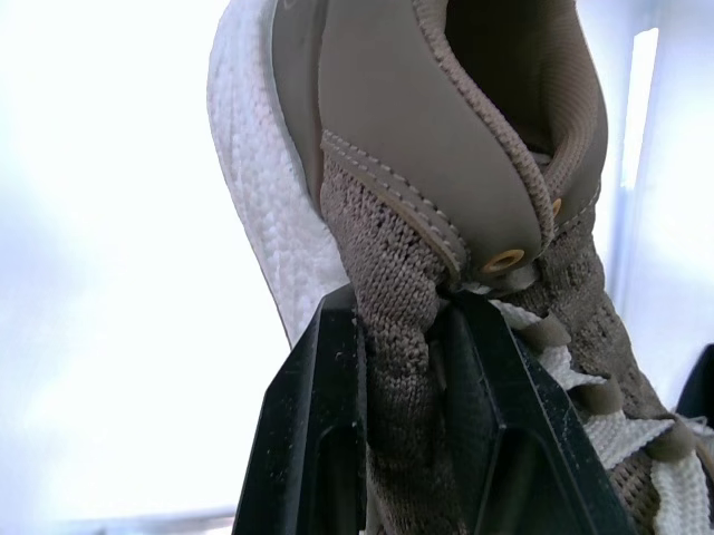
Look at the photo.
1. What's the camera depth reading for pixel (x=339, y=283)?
around 98mm
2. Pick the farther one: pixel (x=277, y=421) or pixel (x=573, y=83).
pixel (x=573, y=83)
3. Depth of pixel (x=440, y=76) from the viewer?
around 70mm
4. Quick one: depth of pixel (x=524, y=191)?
around 71mm
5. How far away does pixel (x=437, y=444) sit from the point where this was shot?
around 79mm
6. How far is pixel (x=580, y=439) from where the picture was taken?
around 61mm
